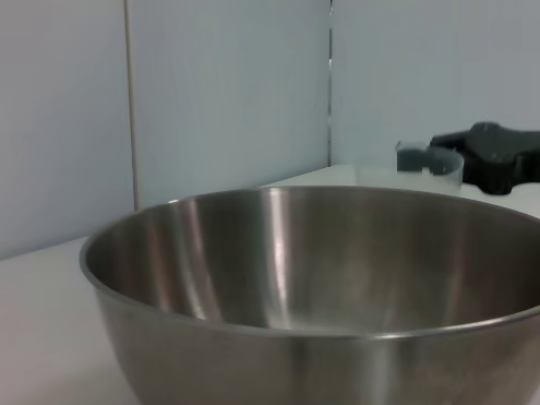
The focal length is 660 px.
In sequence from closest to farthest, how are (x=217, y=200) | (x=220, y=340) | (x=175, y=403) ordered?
1. (x=220, y=340)
2. (x=175, y=403)
3. (x=217, y=200)

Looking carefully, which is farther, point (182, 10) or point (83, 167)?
point (182, 10)

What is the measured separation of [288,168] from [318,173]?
0.052 meters

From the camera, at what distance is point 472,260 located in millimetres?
359

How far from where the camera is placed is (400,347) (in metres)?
0.206

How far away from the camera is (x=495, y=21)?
82.8 cm

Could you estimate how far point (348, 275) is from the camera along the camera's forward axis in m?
0.401

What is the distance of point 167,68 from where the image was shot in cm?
70.2

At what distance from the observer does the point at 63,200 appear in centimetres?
62.1

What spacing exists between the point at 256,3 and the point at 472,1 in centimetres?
26.8

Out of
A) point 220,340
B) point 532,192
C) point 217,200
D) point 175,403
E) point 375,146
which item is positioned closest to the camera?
point 220,340

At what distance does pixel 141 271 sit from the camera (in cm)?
33.9

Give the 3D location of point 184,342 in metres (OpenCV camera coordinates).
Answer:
(-0.028, 0.046, 0.218)

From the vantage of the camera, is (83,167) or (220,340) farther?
(83,167)

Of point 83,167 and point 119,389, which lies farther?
point 83,167

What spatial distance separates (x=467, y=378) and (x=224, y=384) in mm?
77

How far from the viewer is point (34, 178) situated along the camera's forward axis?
1.940 feet

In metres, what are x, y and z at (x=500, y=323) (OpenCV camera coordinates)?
(0.071, 0.038, 0.214)

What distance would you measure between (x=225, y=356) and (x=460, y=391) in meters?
0.076

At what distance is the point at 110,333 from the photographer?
25.5 cm

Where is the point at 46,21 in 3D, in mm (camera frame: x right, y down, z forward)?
(-197, -160, 576)

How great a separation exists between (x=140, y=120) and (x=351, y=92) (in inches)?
15.20

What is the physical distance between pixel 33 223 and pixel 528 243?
0.433 meters
